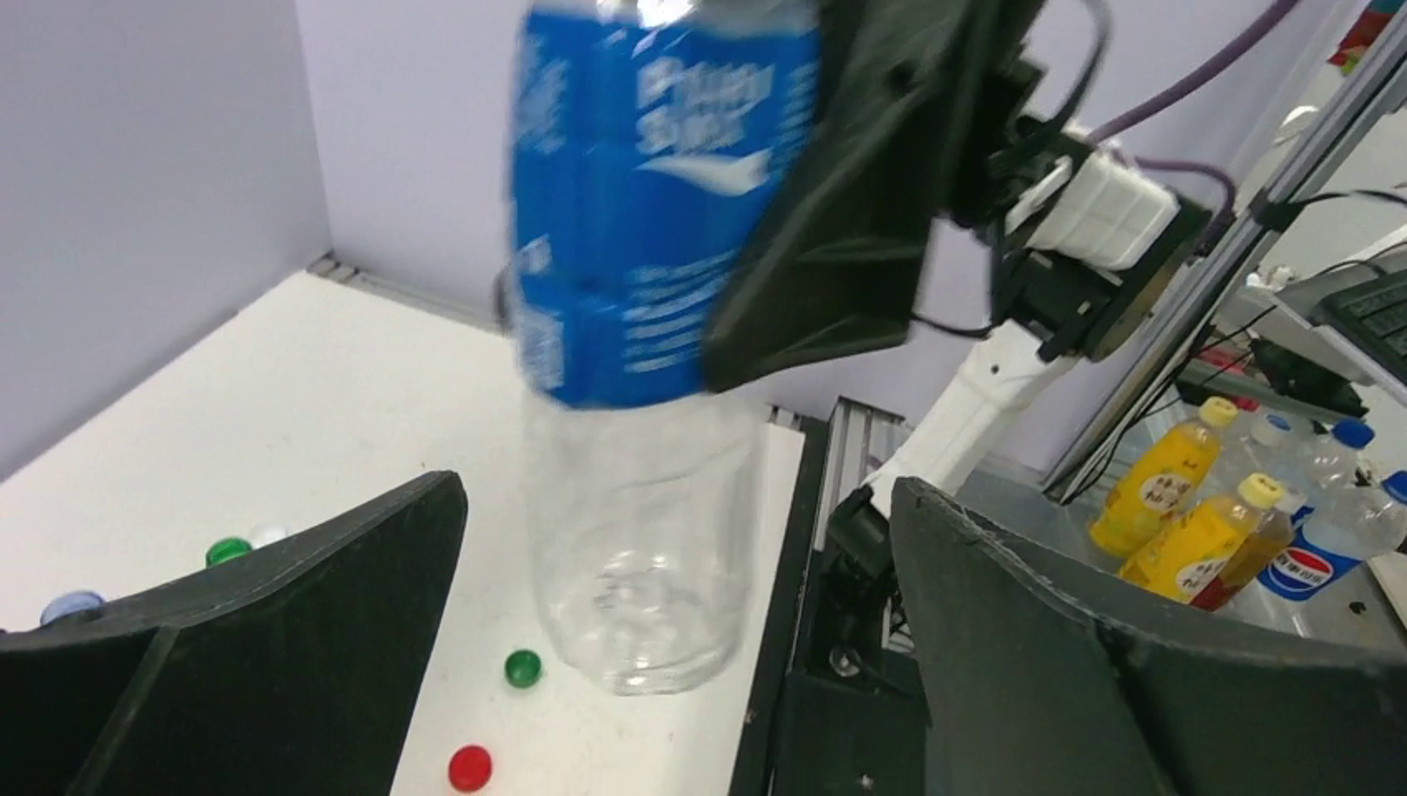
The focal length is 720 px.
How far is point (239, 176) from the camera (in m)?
0.80
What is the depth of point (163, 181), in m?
0.71
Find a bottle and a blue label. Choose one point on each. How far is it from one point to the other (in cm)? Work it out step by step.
Bottle: pixel (1165, 476), depth ≈ 77.1 cm
Blue label: pixel (661, 115), depth ≈ 11.5 cm
Offset across the image ≈ 52.6 cm
Depth offset = 77.1 - 11.5 = 65.6 cm
Total distance = √(offset across the image² + depth offset²) = √(52.6² + 65.6²) = 84.1 cm
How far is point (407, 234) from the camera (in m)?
0.96
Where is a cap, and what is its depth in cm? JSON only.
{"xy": [1258, 490], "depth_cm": 66.3}
